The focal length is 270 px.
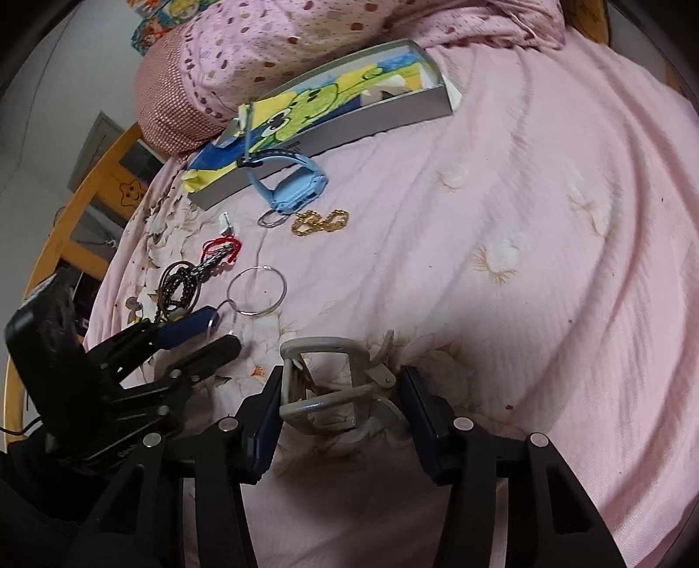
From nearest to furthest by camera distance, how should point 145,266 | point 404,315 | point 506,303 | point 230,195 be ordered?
point 506,303 → point 404,315 → point 230,195 → point 145,266

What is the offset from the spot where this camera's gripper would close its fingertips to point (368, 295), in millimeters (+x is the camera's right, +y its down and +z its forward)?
(12, -41, 24)

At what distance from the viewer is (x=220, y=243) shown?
25.7cm

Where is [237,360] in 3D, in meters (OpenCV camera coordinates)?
(-0.078, 0.041, 0.181)

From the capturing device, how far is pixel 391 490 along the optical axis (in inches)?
4.15

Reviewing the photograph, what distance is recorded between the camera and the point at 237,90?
1.129 feet

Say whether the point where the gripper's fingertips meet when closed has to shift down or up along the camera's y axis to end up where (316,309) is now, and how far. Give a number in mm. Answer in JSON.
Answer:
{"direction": "up", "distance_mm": 33}

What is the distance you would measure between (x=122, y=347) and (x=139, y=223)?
450 mm

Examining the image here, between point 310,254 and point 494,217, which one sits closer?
point 494,217

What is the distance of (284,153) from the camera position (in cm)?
19.4

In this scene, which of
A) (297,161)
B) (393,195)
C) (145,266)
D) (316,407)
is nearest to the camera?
(316,407)

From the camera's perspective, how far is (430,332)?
0.419 feet

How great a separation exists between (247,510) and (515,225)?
0.234 m

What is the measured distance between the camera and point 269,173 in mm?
273

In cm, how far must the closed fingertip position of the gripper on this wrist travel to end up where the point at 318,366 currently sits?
2.9

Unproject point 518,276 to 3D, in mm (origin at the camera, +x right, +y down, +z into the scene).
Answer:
(85, -13, 111)

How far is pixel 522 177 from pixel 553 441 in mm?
146

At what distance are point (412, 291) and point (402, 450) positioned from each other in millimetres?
82

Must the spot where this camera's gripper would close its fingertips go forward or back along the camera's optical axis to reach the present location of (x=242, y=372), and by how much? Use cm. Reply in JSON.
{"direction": "forward", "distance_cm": 4.4}

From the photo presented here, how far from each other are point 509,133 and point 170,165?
2.479 ft

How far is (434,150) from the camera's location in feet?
0.573

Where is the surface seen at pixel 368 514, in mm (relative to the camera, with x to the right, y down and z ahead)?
(12, 104, 103)

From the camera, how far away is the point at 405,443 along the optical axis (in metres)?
0.115

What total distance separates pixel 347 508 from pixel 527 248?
16.2 cm

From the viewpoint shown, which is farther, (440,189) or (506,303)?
(440,189)

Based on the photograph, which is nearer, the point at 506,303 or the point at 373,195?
the point at 506,303

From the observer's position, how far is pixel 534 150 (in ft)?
0.409
